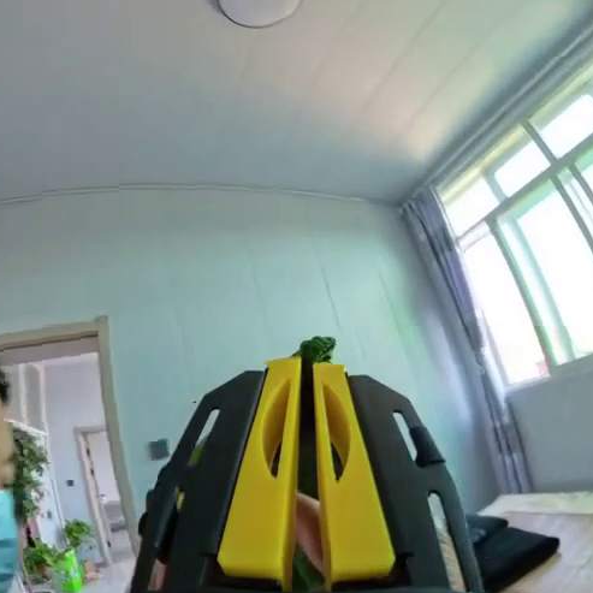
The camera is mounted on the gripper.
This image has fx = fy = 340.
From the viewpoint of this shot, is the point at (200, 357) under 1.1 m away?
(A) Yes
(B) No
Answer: B
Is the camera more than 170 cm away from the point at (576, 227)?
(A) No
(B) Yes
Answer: B
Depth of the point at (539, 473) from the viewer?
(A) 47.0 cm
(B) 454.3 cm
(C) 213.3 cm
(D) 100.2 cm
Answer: C
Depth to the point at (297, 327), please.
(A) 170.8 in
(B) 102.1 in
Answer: B
